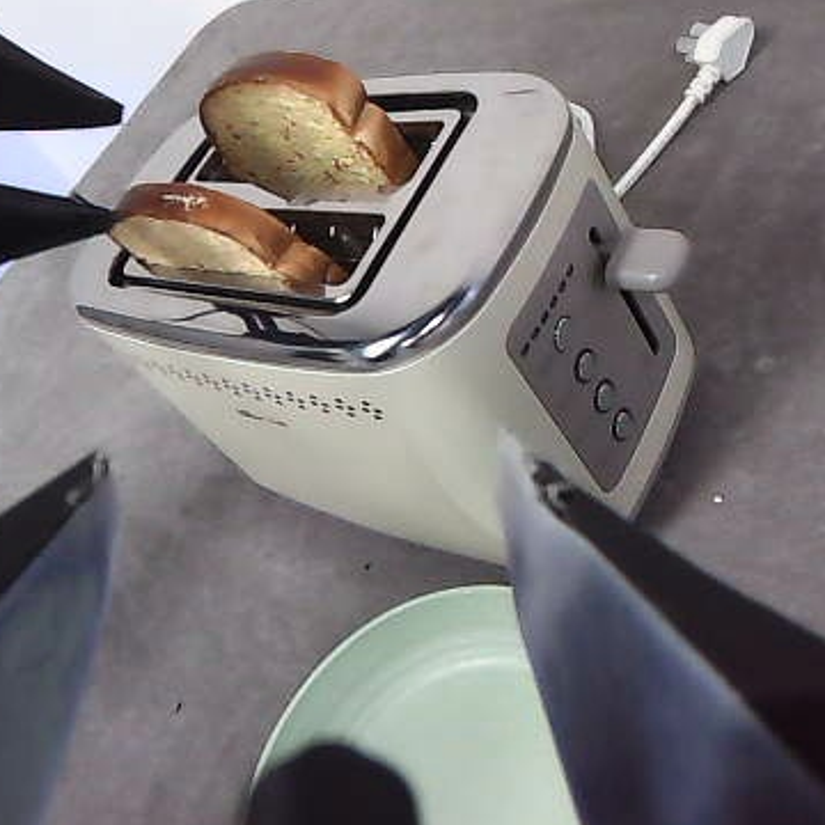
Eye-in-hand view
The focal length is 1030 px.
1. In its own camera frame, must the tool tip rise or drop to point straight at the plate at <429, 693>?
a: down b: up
a: down
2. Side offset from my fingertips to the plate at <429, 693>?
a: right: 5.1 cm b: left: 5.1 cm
a: right: 5.1 cm
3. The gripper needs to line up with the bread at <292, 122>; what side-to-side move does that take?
left: 0.9 cm
